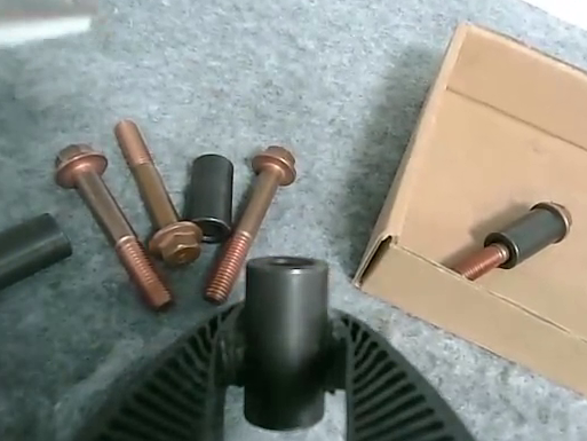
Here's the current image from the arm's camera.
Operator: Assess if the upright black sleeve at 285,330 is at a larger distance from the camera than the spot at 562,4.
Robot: No.
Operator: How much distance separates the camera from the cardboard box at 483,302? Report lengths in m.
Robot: Approximately 0.180 m.
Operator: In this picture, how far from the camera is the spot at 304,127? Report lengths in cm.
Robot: Approximately 25.2 cm.
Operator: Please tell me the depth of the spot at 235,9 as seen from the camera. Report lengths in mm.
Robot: Approximately 292 mm.
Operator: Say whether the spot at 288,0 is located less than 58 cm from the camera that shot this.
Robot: Yes.
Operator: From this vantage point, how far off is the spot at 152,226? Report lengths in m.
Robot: Approximately 0.205 m.
